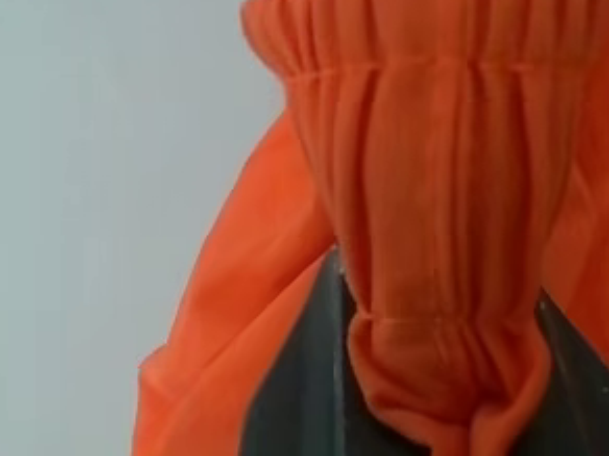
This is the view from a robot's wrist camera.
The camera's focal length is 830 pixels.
| the spot at pixel x=562, y=436 observed depth (millimetres) | 63 |
| the spot at pixel x=282, y=17 depth value (millimetres) | 65 |
| depth reading for the spot at pixel x=491, y=438 (millimetres) | 63 |
| the spot at pixel x=576, y=73 to the spot at pixel x=491, y=438 dist (millimetres) | 29 |
| lens-to-spot at pixel x=359, y=434 distance (millimetres) | 63 |
| depth at the spot at pixel x=347, y=359 (millimetres) | 67 |
| distance from camera to the spot at pixel x=318, y=442 (millimetres) | 62 |
